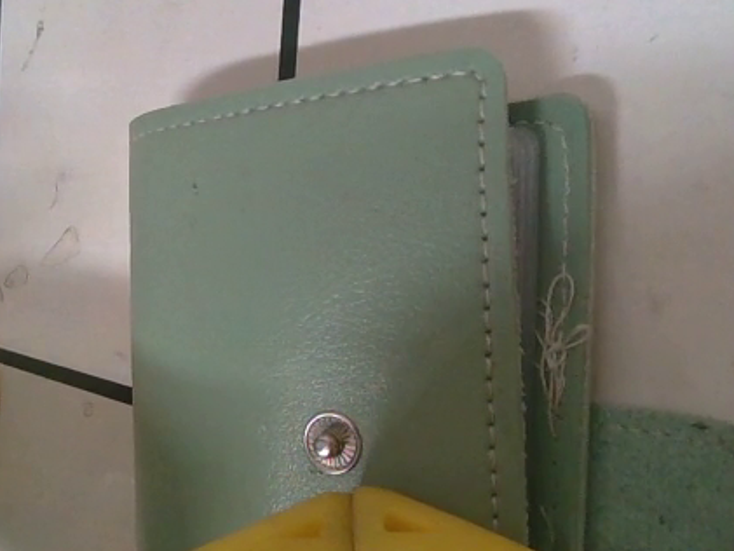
| camera depth of the card holder located at (x=305, y=271) | 10 cm |
| camera depth of point (x=614, y=225) | 9 cm |
| camera depth of point (x=267, y=122) | 10 cm |
| camera depth of the metal snap located at (x=333, y=442) | 10 cm |
| camera depth of point (x=243, y=297) | 10 cm |
| camera depth of point (x=37, y=217) | 16 cm |
| point (x=663, y=208) or point (x=173, y=213) farther away | point (x=173, y=213) |
| point (x=705, y=110) camera distance | 9 cm |
